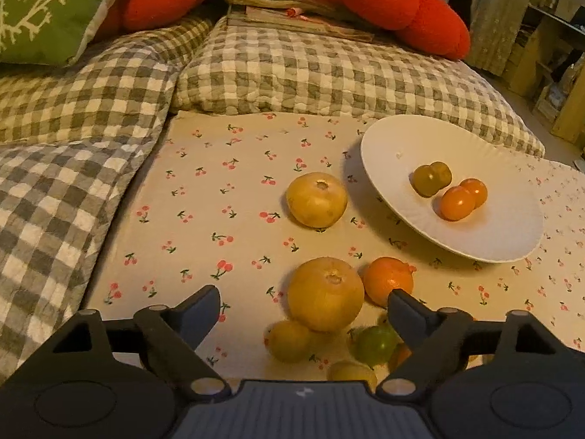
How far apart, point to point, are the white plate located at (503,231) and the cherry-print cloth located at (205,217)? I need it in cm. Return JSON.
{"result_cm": 28.6}
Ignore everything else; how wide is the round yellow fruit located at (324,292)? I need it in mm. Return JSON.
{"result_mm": 50}
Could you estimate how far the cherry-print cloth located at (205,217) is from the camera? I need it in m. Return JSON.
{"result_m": 0.271}
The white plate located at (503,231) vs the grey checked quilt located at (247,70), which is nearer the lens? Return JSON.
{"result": "white plate"}
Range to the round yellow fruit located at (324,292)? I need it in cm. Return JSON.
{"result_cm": 19.9}
